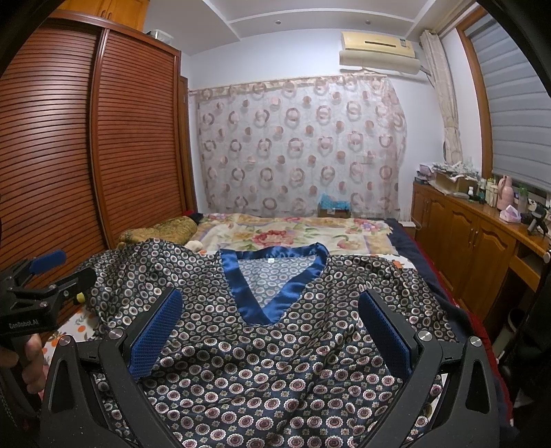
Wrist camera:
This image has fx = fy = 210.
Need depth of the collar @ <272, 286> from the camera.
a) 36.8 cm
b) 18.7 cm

a

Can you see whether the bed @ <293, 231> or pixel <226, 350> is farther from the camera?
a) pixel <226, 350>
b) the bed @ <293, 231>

b

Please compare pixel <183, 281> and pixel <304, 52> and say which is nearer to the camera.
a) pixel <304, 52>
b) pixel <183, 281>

b

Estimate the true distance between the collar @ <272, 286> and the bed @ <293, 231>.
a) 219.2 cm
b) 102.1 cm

b

